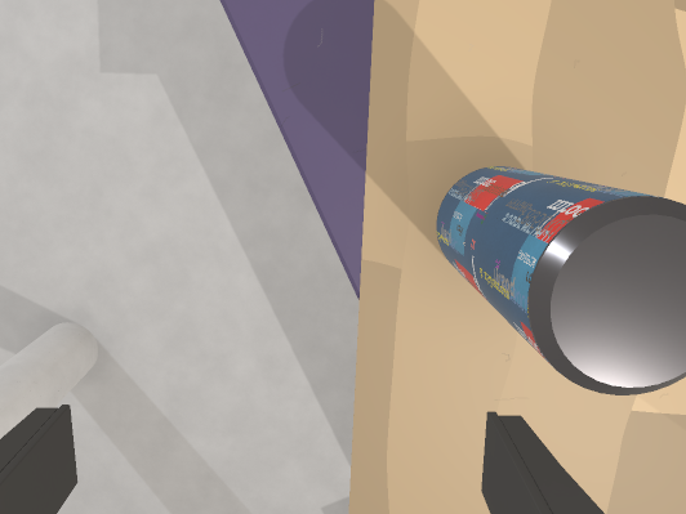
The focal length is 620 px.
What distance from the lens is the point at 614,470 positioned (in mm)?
319

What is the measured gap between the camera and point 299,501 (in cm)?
102.6

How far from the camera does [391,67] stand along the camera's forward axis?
0.899 ft

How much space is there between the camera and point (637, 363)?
0.533 ft

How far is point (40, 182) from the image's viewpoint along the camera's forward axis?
90.1cm

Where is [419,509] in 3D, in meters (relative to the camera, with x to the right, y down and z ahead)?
(0.039, 0.130, 0.319)

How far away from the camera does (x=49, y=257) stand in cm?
92.4

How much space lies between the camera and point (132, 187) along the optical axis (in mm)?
908

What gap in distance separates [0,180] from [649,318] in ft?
3.132

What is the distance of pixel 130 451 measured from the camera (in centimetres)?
99.6

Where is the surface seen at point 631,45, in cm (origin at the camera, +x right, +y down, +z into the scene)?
(12.5, -9.2, 27.7)

